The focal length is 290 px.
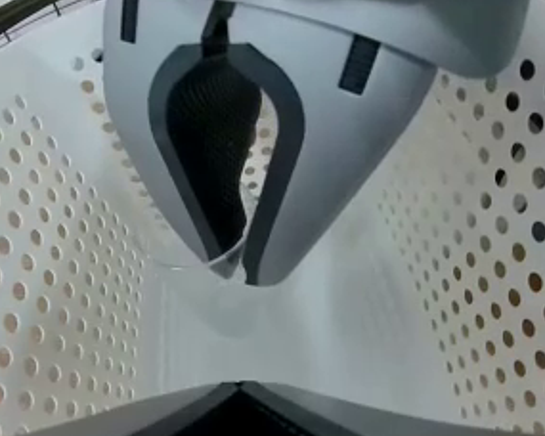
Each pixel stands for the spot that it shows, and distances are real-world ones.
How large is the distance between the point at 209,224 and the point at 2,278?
0.332 ft

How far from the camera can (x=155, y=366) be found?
0.212 meters

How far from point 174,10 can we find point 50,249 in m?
0.138

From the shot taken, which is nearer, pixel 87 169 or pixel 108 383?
pixel 108 383

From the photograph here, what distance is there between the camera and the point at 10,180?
0.114 m

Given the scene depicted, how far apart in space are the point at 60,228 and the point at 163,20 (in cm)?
13.2

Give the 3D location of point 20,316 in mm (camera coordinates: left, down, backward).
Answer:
(118, 45, -101)

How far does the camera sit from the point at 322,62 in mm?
83

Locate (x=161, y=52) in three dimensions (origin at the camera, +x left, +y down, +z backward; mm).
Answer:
(40, -63, -96)

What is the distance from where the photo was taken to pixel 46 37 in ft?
0.425

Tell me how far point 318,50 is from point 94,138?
174mm

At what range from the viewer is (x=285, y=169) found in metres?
0.105

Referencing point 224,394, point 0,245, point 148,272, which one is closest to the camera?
point 224,394

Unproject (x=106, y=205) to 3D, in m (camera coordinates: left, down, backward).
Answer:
(0.131, -0.012, -0.206)

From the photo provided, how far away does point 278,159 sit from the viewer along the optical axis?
0.346 feet

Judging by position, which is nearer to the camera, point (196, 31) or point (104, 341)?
point (196, 31)

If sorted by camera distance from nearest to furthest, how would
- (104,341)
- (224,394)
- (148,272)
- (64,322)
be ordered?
(224,394) < (64,322) < (104,341) < (148,272)

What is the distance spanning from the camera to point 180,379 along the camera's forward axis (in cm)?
21.4

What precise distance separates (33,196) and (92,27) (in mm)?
107

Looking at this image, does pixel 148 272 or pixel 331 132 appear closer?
pixel 331 132

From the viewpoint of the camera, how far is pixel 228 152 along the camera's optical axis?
0.131 meters

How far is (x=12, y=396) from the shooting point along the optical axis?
8.1 centimetres
